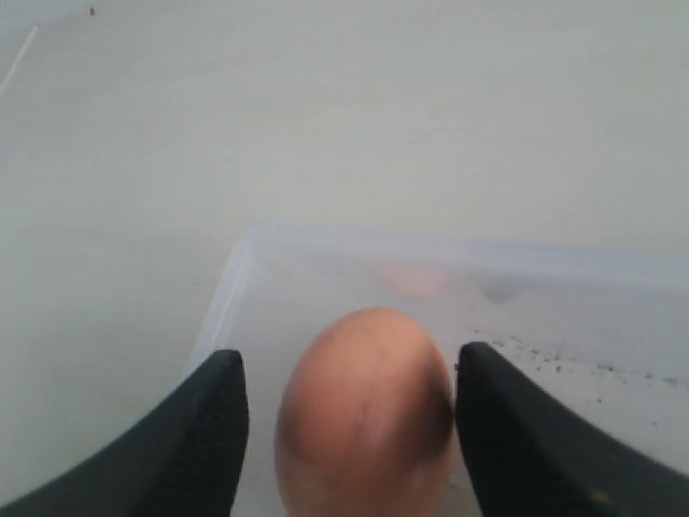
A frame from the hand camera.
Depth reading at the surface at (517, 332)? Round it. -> ~15 centimetres
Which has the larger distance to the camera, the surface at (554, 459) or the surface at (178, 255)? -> The surface at (178, 255)
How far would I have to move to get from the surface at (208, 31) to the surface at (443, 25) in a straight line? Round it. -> ~17 centimetres
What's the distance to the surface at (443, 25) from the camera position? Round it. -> ~22 centimetres
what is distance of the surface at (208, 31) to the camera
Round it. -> ~33 centimetres
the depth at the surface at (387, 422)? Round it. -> ~11 centimetres
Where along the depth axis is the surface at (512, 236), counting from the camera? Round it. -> ~17 centimetres
